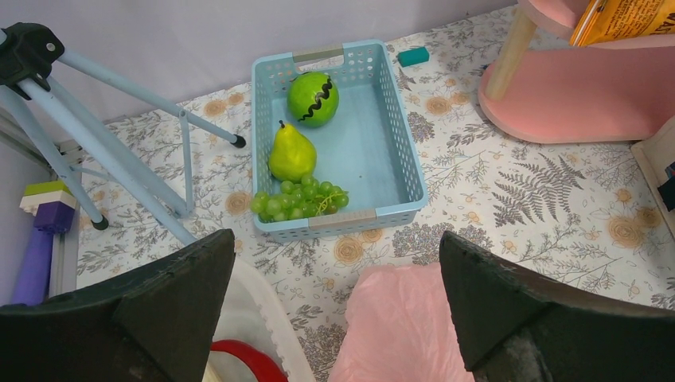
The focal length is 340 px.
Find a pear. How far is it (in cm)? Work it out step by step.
Position in the image: (291, 162)
Opposite edges: (272, 148), (315, 160)
Size in the image = sqrt((315 - 272)^2 + (160 - 148)^2) = 45 px
Physical size ≈ 6.2 cm
Distance = focal length * physical size / size in the image = 340 * 6.2 / 45 = 46.8 cm
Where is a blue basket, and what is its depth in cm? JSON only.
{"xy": [364, 143], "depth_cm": 54.2}
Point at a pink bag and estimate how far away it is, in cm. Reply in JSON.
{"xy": [383, 346], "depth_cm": 26.2}
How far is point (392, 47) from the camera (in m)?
0.64
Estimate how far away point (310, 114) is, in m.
0.51
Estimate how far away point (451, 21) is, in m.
0.66
